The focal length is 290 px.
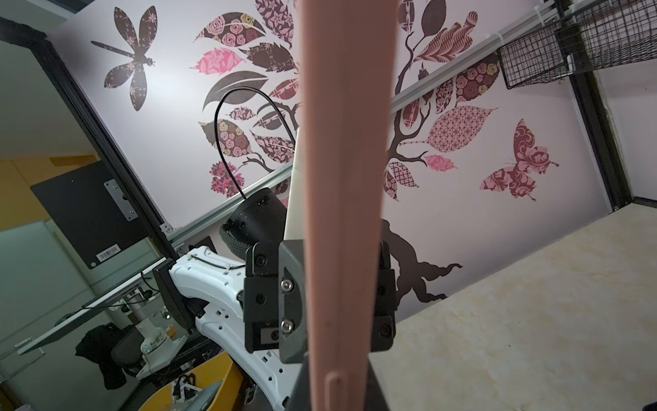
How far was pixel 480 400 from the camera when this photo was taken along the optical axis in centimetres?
44.6

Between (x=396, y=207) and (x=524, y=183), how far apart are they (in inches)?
12.57

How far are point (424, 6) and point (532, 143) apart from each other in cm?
39.5

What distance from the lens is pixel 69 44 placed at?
2.177 ft

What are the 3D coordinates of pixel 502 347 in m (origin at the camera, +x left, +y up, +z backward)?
(-0.305, -0.233, -0.503)

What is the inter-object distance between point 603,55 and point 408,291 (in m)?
0.61

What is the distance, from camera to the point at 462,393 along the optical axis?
1.546 feet

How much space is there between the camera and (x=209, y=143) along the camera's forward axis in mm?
702

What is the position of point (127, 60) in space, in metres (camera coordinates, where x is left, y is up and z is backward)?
(0.455, 0.309, -0.669)

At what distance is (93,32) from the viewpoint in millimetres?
658

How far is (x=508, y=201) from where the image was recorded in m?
0.71

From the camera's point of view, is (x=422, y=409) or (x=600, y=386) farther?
(x=422, y=409)

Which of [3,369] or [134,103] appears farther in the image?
[3,369]

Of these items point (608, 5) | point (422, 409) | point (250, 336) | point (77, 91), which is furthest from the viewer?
point (77, 91)

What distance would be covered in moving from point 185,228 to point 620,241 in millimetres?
944

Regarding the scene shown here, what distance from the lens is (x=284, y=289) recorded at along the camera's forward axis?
0.538 ft

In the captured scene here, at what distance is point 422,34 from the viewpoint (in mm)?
645

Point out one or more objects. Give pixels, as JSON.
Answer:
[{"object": "case", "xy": [346, 181]}]
